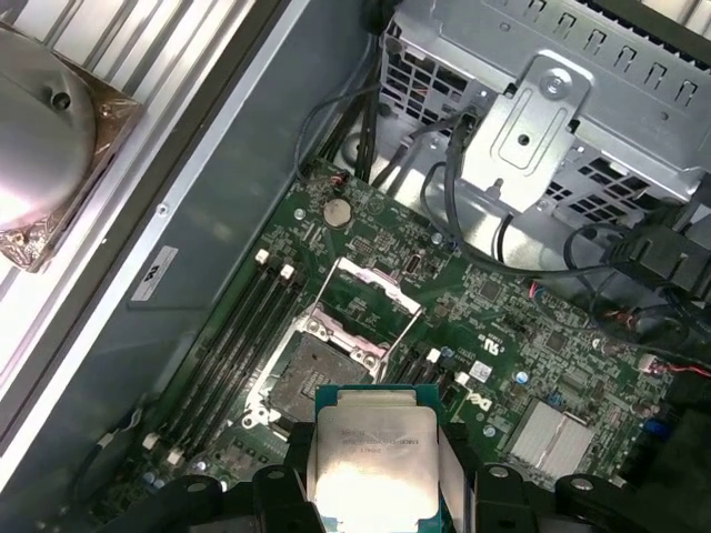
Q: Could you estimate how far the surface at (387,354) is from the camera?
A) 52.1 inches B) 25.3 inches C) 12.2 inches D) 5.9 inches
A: C)
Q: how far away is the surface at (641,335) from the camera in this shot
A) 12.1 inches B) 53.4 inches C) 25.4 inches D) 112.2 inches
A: A)
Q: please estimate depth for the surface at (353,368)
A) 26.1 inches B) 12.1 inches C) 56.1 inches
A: B)
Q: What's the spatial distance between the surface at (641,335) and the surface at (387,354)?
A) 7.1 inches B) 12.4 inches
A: A)
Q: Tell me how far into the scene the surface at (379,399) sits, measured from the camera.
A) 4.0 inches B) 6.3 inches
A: B)
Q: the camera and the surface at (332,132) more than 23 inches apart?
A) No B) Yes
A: A)
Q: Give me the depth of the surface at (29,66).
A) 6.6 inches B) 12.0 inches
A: B)
